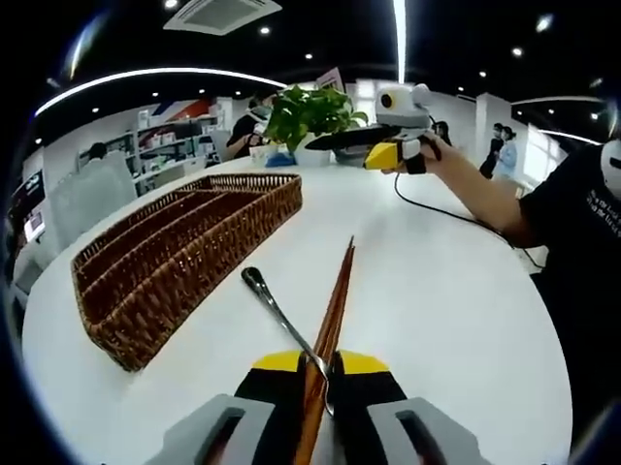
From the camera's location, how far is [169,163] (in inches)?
88.33

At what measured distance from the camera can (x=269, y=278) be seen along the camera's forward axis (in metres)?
0.187

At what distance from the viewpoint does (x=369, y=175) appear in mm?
556

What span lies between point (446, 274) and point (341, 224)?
0.505 feet

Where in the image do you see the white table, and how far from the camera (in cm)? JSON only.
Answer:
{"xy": [456, 320], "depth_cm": 13.6}

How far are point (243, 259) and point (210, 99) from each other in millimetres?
6038

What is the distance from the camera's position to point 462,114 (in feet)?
9.806

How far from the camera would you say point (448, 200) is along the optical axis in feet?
1.314

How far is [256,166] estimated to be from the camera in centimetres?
76.6

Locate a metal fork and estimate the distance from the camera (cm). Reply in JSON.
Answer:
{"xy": [277, 309], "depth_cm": 15.1}

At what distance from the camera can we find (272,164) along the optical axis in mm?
710

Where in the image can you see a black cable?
(457, 217)

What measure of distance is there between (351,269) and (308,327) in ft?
0.256

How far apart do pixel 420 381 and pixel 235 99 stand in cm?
638.5

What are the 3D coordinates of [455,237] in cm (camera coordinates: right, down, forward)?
(19.4, -1.9, 25.1)

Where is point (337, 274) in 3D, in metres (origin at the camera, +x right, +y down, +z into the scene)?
(0.015, 0.022, 0.191)

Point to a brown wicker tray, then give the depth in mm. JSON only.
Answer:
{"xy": [184, 254], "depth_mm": 134}

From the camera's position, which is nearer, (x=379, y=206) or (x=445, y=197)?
(x=379, y=206)

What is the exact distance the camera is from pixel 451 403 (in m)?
0.081

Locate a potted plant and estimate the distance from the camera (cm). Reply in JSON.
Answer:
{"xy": [315, 112], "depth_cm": 54.3}

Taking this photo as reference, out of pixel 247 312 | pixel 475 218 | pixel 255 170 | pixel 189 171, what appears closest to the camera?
pixel 247 312

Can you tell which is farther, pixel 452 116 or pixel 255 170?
pixel 452 116
